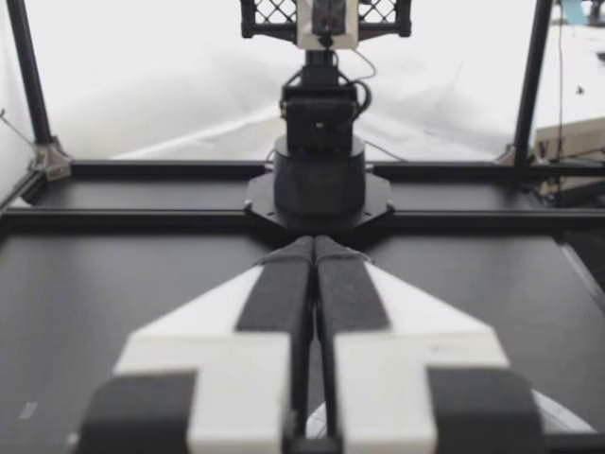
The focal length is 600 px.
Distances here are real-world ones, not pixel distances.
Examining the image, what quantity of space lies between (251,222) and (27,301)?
274mm

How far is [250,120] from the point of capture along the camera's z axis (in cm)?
107.7

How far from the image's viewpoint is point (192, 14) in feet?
3.205

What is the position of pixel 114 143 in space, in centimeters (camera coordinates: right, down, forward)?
(-34.9, -13.6, 102.0)

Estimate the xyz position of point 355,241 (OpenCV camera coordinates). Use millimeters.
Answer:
(43, 22, 748)

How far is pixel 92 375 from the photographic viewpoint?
54.3cm

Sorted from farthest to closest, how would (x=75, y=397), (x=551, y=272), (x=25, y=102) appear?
(x=25, y=102) > (x=551, y=272) > (x=75, y=397)

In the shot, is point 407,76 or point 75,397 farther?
point 407,76

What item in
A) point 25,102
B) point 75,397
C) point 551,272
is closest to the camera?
point 75,397

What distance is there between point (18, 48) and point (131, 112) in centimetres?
19.9

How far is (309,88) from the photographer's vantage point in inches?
26.23

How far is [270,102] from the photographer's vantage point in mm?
1093

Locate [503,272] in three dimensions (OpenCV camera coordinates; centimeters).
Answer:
(20.8, 5.6, 69.0)

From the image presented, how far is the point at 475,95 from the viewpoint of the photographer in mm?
982

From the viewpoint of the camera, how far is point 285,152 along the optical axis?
740 mm

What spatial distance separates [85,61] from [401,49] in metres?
0.509

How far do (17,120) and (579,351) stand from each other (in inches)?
31.58

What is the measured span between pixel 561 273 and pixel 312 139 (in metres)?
0.326

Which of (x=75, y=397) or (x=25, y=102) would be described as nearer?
(x=75, y=397)

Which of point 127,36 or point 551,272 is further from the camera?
point 127,36

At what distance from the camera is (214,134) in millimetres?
1052

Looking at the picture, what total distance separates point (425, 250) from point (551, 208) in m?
0.230

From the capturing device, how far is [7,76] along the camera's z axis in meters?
0.855
